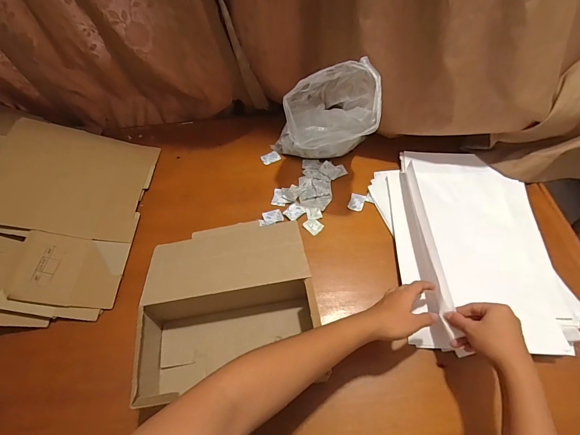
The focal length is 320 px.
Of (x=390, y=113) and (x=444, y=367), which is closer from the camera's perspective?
(x=444, y=367)

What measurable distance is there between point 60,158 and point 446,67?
825mm

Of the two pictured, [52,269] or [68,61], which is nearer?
[52,269]

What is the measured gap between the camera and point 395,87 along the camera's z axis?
1.954 feet

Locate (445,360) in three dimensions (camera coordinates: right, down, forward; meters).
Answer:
(0.246, 0.227, 0.531)

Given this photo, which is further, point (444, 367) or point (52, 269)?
point (52, 269)

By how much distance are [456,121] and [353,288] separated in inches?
14.30

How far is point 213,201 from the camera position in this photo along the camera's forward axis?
2.385 ft

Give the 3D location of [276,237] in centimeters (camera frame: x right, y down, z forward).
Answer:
(-2.6, 3.7, 58.8)

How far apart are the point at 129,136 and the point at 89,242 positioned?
32.8 cm

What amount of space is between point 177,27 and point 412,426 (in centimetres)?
79.7

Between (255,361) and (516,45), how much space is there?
0.58 meters

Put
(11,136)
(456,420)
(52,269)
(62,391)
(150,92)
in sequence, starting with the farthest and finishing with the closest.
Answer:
(150,92)
(11,136)
(52,269)
(62,391)
(456,420)

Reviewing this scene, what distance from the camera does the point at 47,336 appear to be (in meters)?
0.57

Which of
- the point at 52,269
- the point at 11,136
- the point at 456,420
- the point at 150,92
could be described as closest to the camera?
the point at 456,420

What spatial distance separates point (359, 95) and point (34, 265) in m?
0.66

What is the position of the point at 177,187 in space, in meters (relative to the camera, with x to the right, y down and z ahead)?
(-0.259, -0.069, 0.733)

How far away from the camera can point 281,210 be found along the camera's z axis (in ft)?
2.25

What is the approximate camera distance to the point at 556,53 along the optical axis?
0.55m

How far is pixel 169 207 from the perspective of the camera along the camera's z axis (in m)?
0.71

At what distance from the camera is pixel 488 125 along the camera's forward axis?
613 mm

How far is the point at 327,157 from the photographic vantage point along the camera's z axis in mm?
722

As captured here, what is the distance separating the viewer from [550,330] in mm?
521
